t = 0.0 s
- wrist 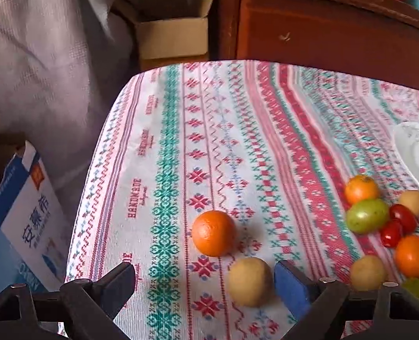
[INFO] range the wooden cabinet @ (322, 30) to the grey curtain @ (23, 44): 453 millimetres
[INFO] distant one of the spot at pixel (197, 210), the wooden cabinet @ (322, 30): The wooden cabinet @ (322, 30)
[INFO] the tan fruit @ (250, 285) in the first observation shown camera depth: 153 millimetres
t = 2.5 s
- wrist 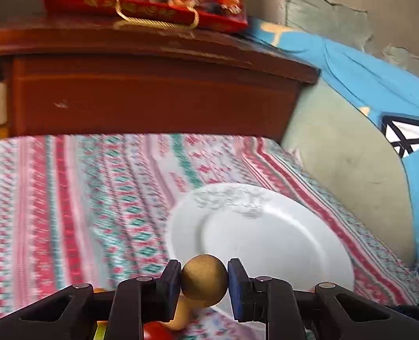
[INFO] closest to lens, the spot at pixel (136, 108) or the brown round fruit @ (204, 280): The brown round fruit @ (204, 280)
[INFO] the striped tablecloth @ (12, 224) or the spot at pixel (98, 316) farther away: The striped tablecloth @ (12, 224)
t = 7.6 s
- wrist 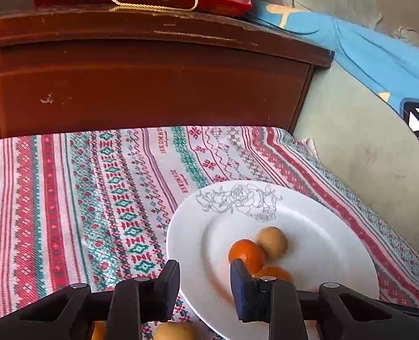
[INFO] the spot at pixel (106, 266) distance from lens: 215 millimetres
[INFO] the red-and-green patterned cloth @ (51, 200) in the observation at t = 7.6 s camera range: 258 millimetres
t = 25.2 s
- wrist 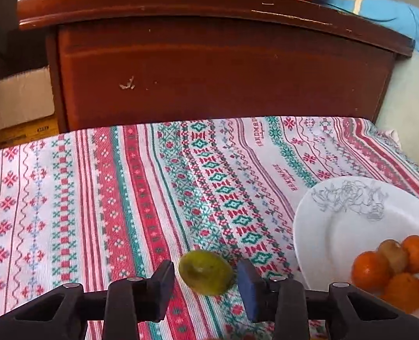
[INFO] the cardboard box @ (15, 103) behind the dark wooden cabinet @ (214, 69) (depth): 52 millimetres
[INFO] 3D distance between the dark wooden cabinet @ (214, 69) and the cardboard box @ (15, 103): 288 millimetres
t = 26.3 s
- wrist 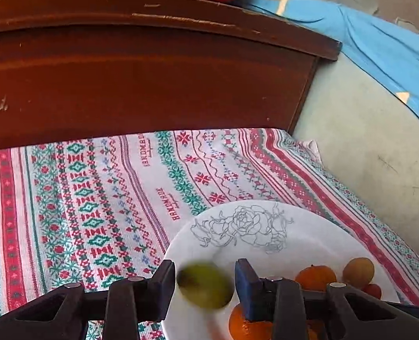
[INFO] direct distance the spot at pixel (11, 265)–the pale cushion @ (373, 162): 413 millimetres
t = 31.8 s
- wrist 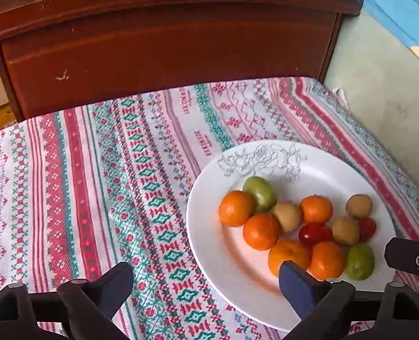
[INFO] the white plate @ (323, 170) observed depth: 311 millimetres
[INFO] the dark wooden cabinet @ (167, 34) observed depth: 308 millimetres
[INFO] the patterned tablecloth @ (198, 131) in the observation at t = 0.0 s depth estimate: 307 millimetres
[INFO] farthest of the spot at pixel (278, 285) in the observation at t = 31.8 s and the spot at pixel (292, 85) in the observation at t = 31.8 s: The spot at pixel (292, 85) in the observation at t = 31.8 s
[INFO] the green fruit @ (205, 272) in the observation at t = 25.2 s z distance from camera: 167 millimetres
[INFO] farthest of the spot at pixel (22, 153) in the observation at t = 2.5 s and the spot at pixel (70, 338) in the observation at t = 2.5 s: The spot at pixel (22, 153) in the observation at t = 2.5 s
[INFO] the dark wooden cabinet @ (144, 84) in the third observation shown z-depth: 336 millimetres
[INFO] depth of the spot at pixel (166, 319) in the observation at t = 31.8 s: 200 millimetres
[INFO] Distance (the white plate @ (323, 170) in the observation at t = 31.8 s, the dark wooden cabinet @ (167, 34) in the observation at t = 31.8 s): 236 millimetres
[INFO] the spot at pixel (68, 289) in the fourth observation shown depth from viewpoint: 84 millimetres
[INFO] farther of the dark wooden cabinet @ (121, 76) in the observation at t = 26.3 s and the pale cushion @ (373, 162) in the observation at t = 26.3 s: The pale cushion
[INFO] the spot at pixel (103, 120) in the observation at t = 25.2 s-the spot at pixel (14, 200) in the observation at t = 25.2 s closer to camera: The spot at pixel (14, 200) in the observation at t = 25.2 s
